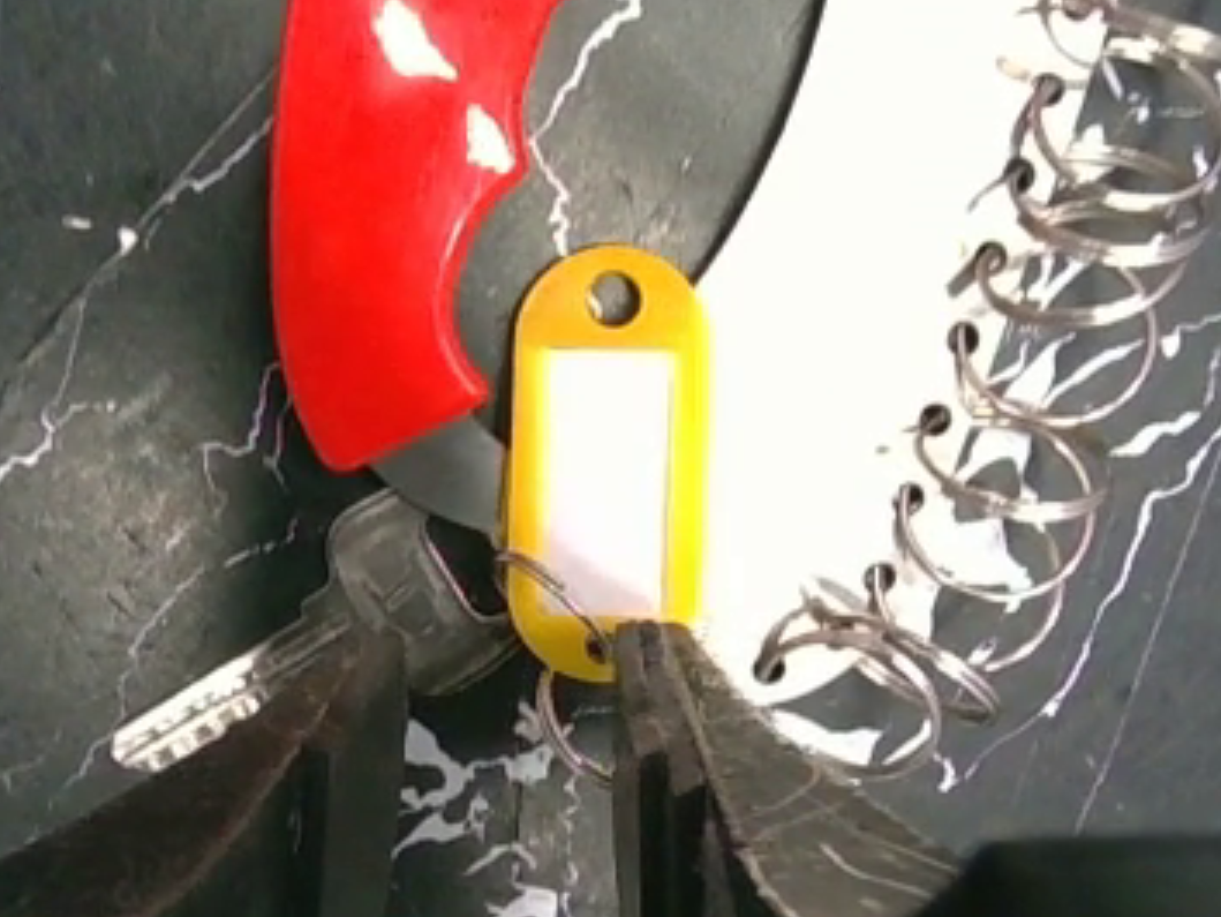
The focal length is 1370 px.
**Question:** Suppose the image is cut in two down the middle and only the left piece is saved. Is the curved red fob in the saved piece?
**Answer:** yes

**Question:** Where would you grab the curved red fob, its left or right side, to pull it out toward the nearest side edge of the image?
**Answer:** left

